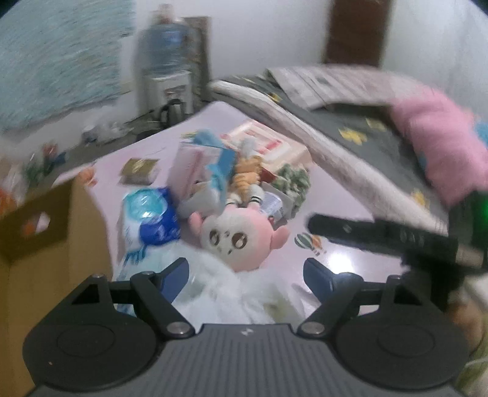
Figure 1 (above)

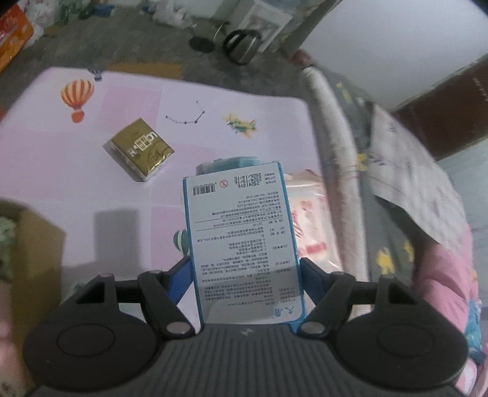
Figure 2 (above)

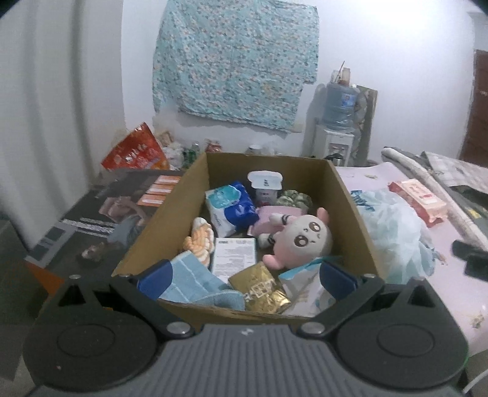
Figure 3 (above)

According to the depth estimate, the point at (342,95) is 155.9 cm from the camera.
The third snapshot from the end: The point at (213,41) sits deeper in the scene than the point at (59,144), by 22.8 cm.
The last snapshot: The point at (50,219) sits 107.7 cm from the camera.
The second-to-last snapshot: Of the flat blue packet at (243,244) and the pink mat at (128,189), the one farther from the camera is the pink mat.
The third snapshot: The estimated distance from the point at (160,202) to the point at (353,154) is 183.6 cm.
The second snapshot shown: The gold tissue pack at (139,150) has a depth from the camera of 25.7 cm.
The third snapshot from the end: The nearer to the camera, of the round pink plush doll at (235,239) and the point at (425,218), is the round pink plush doll at (235,239).
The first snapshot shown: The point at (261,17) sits 158.8 cm from the camera.
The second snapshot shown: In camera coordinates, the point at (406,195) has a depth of 46.8 cm.
